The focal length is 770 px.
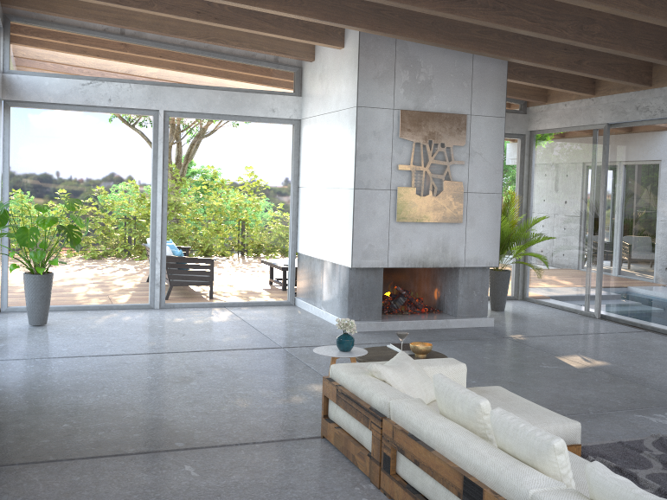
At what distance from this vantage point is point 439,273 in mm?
10304

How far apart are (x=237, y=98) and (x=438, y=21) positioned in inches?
128

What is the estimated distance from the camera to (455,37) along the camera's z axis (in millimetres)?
8686

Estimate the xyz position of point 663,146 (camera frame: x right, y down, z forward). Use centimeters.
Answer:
(423, -132, 976)

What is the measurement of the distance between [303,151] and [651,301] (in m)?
5.08

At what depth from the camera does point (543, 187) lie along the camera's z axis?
12.0 metres

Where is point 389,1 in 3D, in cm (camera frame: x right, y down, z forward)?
(53, -233, 711)

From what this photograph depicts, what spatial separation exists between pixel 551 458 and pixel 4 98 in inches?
335

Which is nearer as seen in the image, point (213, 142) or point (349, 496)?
point (349, 496)

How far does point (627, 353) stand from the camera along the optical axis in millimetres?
8479

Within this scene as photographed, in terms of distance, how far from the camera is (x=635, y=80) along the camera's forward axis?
9.63 metres

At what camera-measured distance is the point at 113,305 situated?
33.7 feet

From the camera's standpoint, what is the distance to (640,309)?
33.4 ft

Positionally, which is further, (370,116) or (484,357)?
(370,116)

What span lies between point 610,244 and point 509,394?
19.7 feet

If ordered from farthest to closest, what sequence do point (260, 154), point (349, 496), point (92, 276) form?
point (260, 154) > point (92, 276) > point (349, 496)

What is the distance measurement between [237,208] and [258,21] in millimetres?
2831

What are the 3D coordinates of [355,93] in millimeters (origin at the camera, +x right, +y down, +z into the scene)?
(256, -1851, 9036)

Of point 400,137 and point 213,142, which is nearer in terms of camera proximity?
point 400,137

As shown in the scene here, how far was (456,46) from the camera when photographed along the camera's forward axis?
28.5 ft

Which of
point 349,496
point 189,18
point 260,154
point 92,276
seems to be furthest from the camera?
point 260,154

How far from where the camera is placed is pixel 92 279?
10179 millimetres

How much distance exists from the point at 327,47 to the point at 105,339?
4354mm
